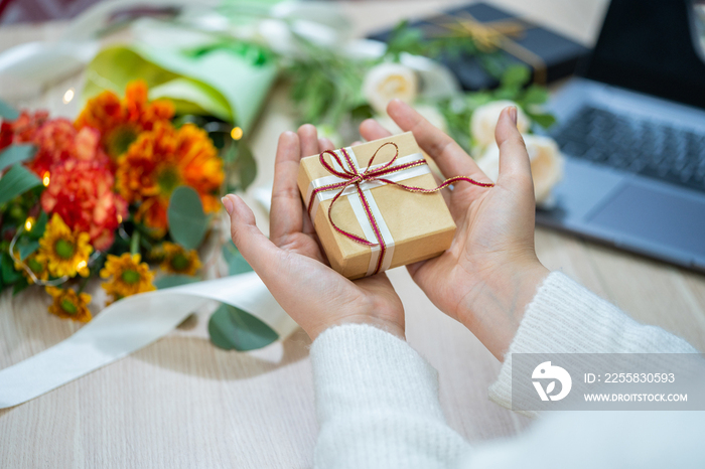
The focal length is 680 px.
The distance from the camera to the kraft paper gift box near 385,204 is 38.7 cm.
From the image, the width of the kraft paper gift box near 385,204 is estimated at 8.8 cm.
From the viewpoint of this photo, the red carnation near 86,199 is 39.5 cm away.
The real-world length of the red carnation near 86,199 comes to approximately 5.5 cm.
